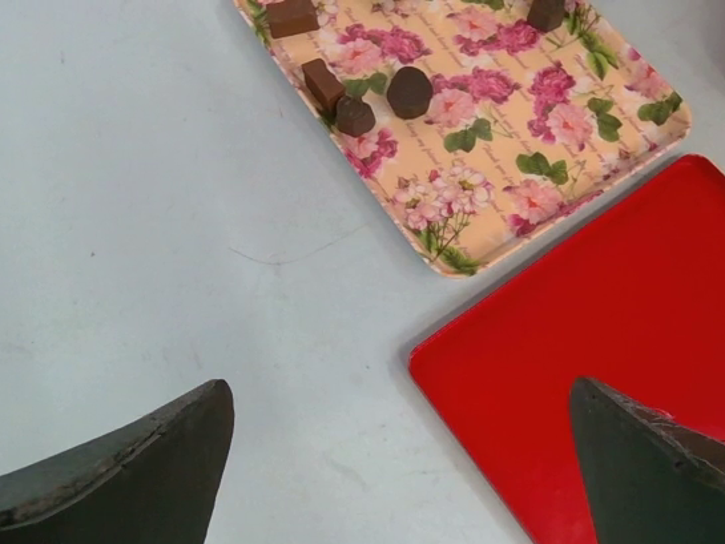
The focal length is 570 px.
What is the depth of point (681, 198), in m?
0.38
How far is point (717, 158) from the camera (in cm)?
39.4
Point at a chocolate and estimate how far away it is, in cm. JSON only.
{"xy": [410, 87], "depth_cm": 38.4}
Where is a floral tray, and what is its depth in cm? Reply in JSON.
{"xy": [555, 113], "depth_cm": 40.2}
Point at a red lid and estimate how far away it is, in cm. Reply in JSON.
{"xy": [676, 305], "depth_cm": 36.2}
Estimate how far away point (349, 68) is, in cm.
41.4
